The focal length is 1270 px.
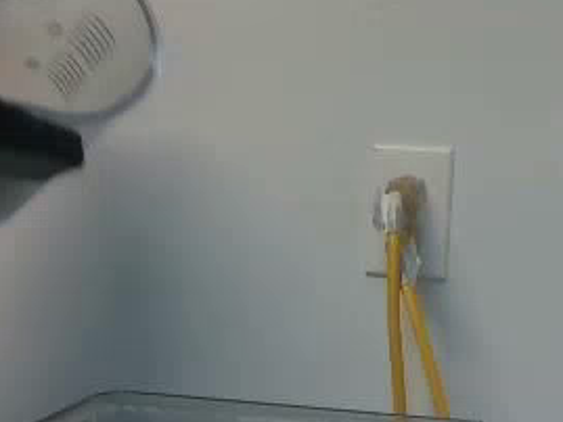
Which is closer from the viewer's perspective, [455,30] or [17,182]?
[17,182]

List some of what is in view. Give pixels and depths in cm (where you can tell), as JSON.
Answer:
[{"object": "glass", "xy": [68, 24]}, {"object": "yellow cable", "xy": [396, 341]}, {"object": "white outlet", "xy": [413, 212], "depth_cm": 115.1}]

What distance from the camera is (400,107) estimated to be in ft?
3.79

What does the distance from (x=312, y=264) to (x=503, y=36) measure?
0.27 m

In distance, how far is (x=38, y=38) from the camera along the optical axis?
1.195 ft

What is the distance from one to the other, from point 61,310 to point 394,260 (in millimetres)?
345

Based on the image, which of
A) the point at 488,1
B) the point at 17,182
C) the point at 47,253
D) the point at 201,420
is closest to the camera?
the point at 17,182

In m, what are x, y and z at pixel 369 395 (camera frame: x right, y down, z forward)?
(0.081, 0.172, 1.177)

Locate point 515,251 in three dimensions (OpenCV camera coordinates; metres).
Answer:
(0.211, 0.036, 1.143)

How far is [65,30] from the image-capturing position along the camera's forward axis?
370mm

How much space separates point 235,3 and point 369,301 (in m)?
0.30

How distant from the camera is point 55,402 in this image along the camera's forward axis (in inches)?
49.69

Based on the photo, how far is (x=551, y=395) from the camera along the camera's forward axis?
3.754 ft

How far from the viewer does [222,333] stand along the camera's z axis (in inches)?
47.78

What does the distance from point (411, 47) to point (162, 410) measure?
0.77 m

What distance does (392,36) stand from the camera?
1151 mm

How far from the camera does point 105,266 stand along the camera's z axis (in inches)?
48.81

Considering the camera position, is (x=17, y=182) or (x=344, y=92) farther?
(x=344, y=92)
